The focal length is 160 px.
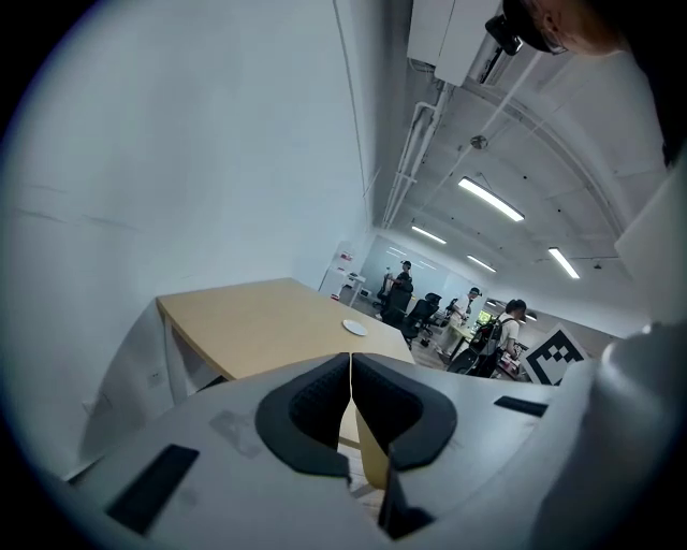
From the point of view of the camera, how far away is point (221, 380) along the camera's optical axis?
2.528 feet

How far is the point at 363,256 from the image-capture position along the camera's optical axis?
460.5 centimetres

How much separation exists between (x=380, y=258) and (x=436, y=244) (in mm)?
1686

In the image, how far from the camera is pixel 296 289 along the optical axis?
1.076m

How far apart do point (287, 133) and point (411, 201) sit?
174.58 inches

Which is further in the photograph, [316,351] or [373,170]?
[373,170]

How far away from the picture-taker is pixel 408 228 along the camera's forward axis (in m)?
4.347

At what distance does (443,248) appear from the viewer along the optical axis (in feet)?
13.948

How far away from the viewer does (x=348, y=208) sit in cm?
192.4

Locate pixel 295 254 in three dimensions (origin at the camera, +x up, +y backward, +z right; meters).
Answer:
(0.159, -1.193, -0.373)

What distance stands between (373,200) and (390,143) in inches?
45.83

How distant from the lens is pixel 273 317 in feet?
2.039

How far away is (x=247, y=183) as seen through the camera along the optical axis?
52.0 cm

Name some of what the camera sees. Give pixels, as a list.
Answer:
- basket [373,461]

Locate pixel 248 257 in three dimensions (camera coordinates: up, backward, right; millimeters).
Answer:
(87, -722, -471)

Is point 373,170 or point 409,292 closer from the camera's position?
point 373,170

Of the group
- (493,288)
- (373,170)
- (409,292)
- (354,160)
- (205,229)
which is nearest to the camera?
(205,229)

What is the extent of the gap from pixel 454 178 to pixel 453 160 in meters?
0.474
